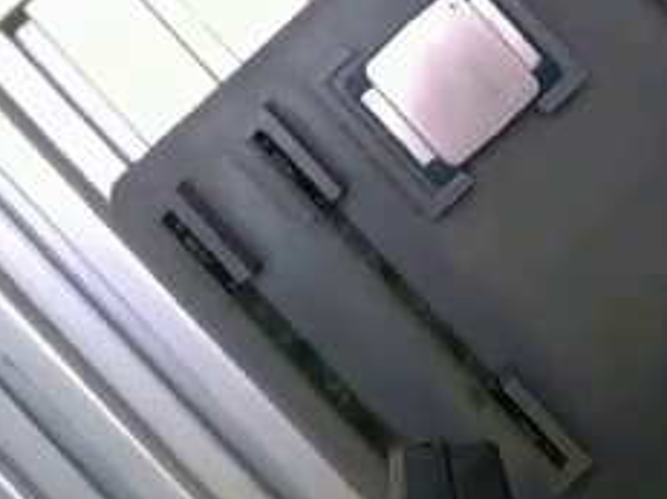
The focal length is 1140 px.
Suppose a camera move to centre the grey parts holder at pixel x=651, y=261 is too large. Which side of centre will the grey parts holder at pixel x=651, y=261 end up on, right or left?
Left.
If this photo were rotated 180 degrees, would the square silver processor at pixel x=448, y=76 end up left of centre?
Yes.
